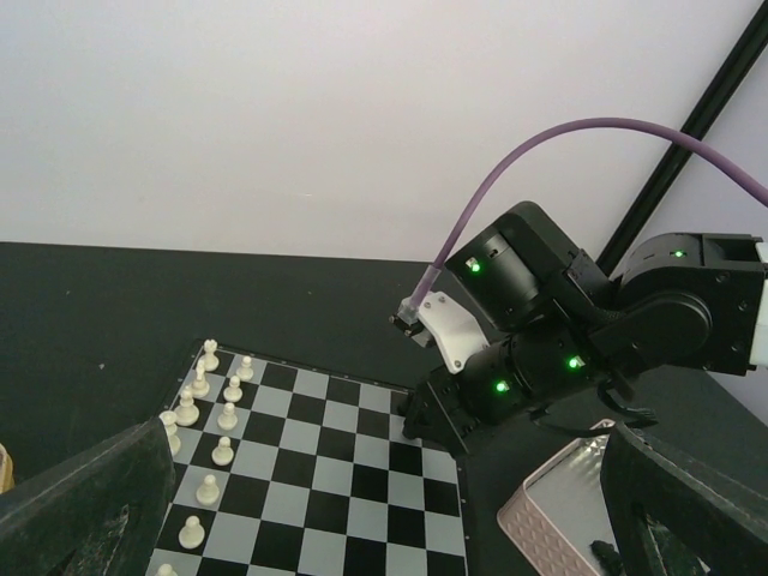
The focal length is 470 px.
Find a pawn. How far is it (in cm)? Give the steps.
Location: (193, 533)
Endpoints: (184, 548), (200, 520)
Apparent span = √((200 - 184)² + (548 - 520)²) = 32 px
Real span ≈ 2.2 cm
Depth = focal length × real span / apparent span = 470 × 2.2 / 32 = 32.3 cm
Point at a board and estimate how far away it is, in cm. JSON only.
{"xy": [329, 495], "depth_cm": 37.1}
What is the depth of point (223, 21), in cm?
47.9
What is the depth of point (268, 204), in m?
0.626
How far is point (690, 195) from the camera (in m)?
0.816
